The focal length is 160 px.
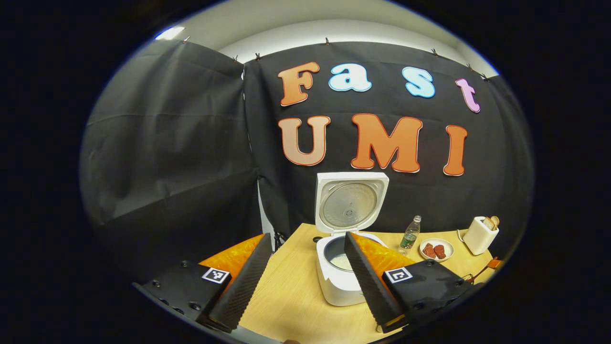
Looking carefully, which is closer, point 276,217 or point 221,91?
point 221,91

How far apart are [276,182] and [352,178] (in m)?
0.69

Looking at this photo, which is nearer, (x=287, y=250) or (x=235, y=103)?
(x=287, y=250)

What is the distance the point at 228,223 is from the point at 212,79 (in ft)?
3.31

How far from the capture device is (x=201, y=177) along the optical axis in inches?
24.49

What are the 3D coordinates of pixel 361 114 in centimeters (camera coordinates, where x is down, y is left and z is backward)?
(-32.8, -27.0, -65.4)

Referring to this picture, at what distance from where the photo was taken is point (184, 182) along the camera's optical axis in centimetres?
53.1

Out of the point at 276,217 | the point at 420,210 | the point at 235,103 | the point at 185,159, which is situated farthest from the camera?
the point at 276,217

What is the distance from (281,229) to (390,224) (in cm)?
78.8

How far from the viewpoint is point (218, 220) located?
2.295 feet

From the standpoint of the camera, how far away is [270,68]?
0.80 meters

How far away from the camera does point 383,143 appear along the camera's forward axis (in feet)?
2.11

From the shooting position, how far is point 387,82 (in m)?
0.56

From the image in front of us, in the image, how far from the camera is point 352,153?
71.9 cm

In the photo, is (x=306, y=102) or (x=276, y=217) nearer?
(x=306, y=102)

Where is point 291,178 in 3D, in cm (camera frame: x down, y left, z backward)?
(2.9, 8.7, -94.0)

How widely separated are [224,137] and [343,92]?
719mm

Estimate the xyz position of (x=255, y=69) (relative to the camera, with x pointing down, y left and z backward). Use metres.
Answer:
(-0.894, 0.379, -0.839)

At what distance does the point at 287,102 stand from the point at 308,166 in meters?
0.45

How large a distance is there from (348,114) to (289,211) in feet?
2.65

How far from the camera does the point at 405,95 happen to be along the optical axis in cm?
53.9

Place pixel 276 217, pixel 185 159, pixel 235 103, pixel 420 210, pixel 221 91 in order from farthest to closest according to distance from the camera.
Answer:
pixel 276 217 → pixel 235 103 → pixel 221 91 → pixel 420 210 → pixel 185 159

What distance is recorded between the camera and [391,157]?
64.3 centimetres
